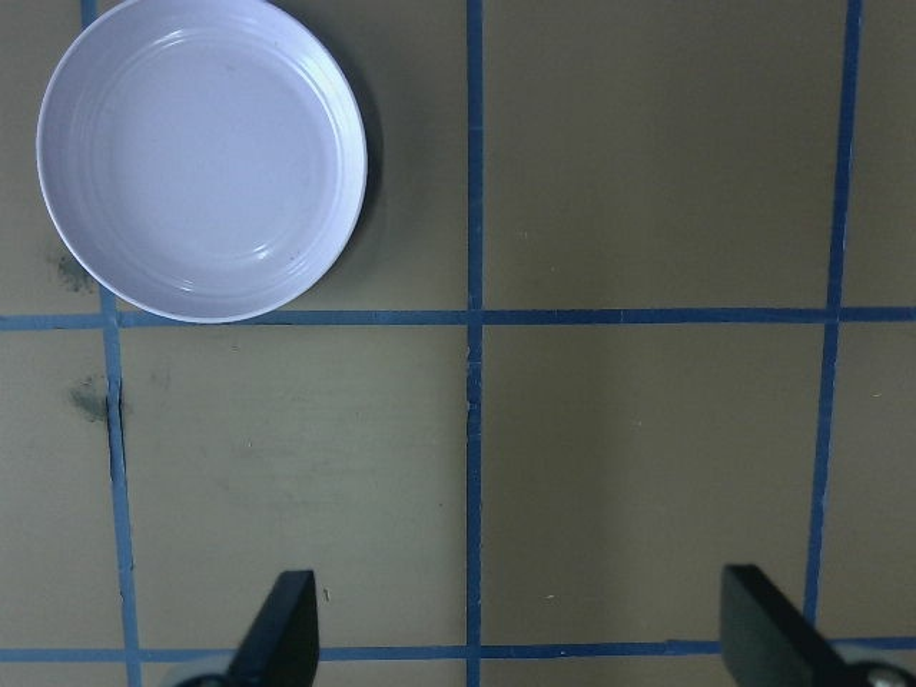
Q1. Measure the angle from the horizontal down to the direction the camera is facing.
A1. 82°

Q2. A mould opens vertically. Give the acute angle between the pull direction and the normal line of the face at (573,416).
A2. 0°

